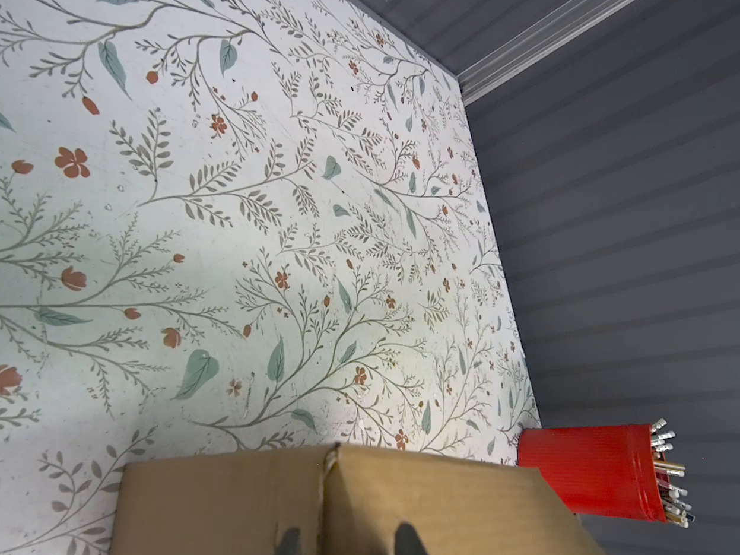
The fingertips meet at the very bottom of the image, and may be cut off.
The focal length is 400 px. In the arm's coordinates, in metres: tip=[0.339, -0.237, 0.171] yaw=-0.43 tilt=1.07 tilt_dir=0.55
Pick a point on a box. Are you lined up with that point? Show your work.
Box: at (424, 508)
Spot straight below the gripper: (342, 552)
Error right in the image ~ 0.032 m
Error up in the image ~ 0.007 m
Image right, in the arm's axes = (cos(yaw), sin(yaw)) = (cos(-0.43), sin(-0.43)) = (0.909, -0.417)
Image up, in the arm's axes = (-sin(yaw), cos(yaw)) = (0.417, 0.909)
Move = error right * image right + error up * image up = 0.032 * (0.909, -0.417) + 0.007 * (0.417, 0.909) = (0.032, -0.007) m
New position = tip + move = (0.339, -0.237) + (0.032, -0.007) = (0.371, -0.244) m
Distance to move = sqrt(0.032**2 + (-0.007)**2) = 0.033 m
Lined up (within 0.02 m)? 0.033 >= 0.02, so no
